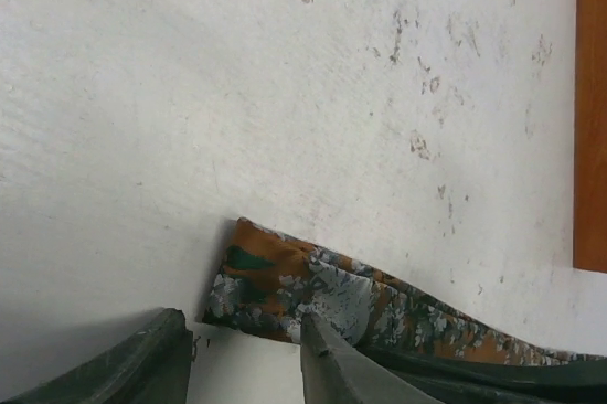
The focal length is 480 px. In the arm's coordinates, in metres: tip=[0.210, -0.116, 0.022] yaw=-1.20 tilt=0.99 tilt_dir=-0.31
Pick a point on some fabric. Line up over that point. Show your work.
Fabric: pixel (284, 278)
Going straight down, the gripper lands at: (215, 311)
Gap right in the image ≈ 0.024 m
Gap up in the image ≈ 0.009 m
Image right, in the arm's axes = (cos(yaw), sin(yaw)) = (cos(-1.20), sin(-1.20)) = (0.362, -0.932)
Image up, in the arm's axes = (-sin(yaw), cos(yaw)) = (0.932, 0.362)
Move = gap right * image right + gap up * image up = 0.024 * (0.362, -0.932) + 0.009 * (0.932, 0.362) = (0.017, -0.019) m
New position = tip + move = (0.210, -0.116) + (0.017, -0.019) = (0.227, -0.135) m
Distance to move = sqrt(0.017^2 + (-0.019)^2) = 0.025 m
Lined up before the move (within 0.02 m)? 0.025 >= 0.02, so no
